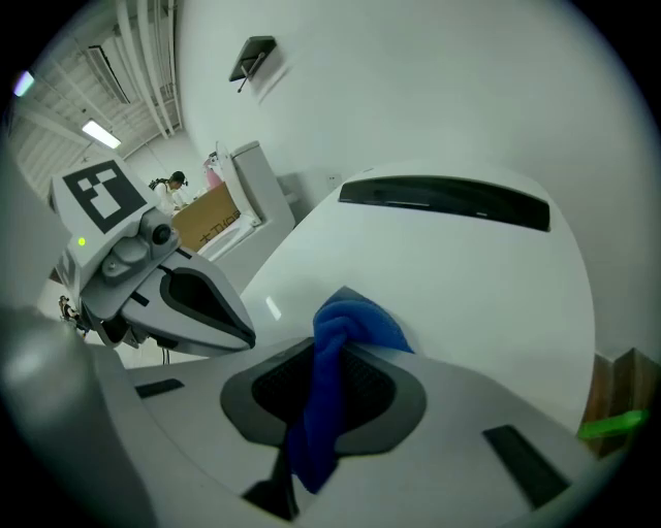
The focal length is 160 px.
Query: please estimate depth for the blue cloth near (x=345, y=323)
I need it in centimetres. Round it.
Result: 10 centimetres
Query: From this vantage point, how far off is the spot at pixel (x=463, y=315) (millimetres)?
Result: 93 millimetres
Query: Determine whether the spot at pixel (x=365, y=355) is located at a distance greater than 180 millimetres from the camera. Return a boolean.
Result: False
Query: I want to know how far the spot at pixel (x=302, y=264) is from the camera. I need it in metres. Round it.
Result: 0.20 metres
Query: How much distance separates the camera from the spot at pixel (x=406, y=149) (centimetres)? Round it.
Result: 32 centimetres
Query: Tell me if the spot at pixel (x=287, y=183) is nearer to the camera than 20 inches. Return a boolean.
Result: False
